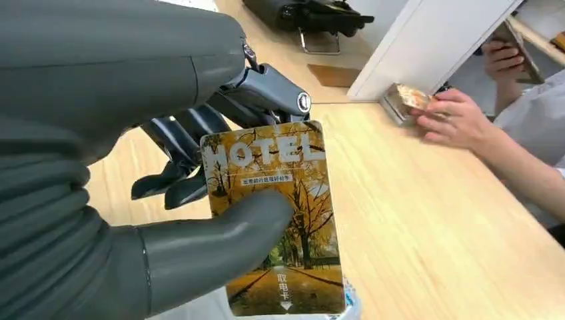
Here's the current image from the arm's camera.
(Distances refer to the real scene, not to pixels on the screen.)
<question>Compute the norm of the vector from the spot at pixel 332,143 to the spot at pixel 272,31.</question>
<answer>232 millimetres or so.</answer>
<question>what depth is the spot at pixel 435,133 at</question>
<answer>It's 440 millimetres away.</answer>
<question>Compute the depth of the spot at pixel 272,31 in camera coordinates.</question>
<answer>It's about 451 millimetres away.</answer>
